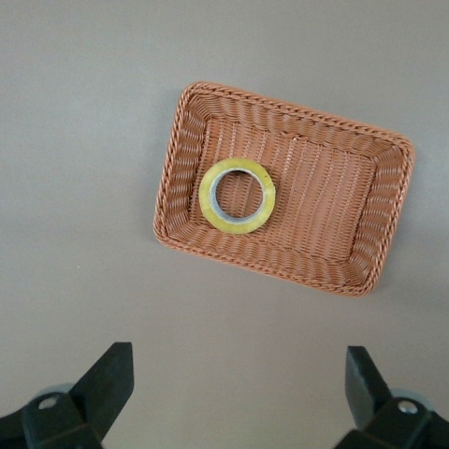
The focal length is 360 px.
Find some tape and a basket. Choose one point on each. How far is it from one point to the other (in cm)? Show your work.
Tape: at (232, 224), depth ≈ 53.8 cm
Basket: at (340, 172), depth ≈ 57.1 cm
Gap in the image plane ≈ 18.6 cm
Depth gap = 57.1 − 53.8 = 3.3 cm
Total distance = √(gap in the image plane² + depth gap²) = √(18.6² + 3.3²) = 18.9 cm
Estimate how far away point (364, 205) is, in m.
0.576
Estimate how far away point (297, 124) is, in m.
0.532
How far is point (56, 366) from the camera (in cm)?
64.3
